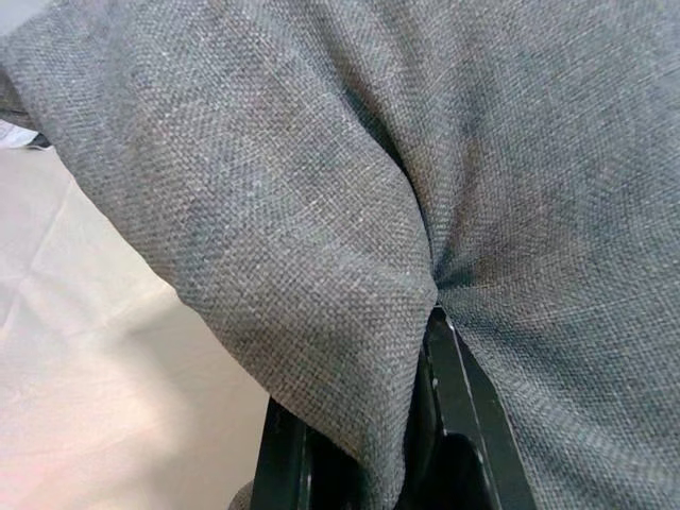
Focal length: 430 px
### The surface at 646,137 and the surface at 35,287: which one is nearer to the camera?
the surface at 646,137

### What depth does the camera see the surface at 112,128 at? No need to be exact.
roughly 69 millimetres

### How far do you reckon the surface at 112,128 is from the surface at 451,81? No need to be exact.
roughly 58 millimetres

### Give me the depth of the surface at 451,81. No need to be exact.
roughly 77 millimetres

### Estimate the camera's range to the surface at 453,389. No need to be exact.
roughly 67 millimetres

